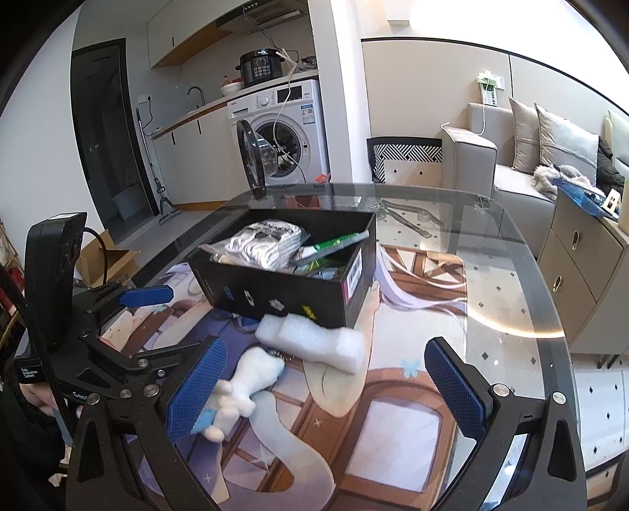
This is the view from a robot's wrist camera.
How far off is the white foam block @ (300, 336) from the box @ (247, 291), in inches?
2.8 in

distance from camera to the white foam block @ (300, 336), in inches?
7.1 in

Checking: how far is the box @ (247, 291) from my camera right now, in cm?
21.7 cm

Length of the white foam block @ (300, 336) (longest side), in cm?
8.3 cm

